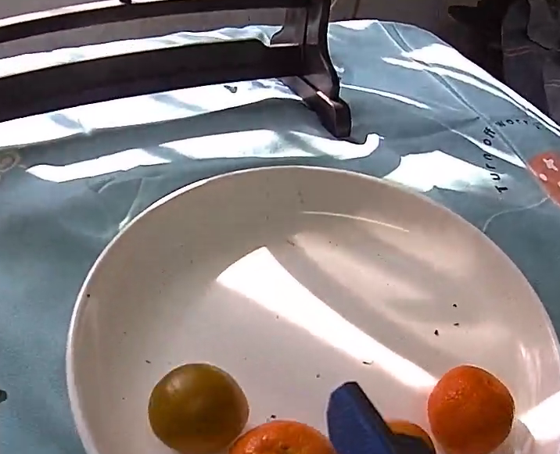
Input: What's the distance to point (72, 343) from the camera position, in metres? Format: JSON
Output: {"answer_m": 0.188}
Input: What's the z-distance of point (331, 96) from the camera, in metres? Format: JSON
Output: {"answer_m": 0.423}
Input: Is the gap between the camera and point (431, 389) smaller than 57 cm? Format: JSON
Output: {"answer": true}
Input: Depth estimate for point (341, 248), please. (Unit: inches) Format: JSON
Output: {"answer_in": 11.9}
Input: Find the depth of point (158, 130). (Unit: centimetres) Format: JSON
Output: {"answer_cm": 38.0}
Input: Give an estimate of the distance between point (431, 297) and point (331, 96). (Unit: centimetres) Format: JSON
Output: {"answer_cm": 21.5}
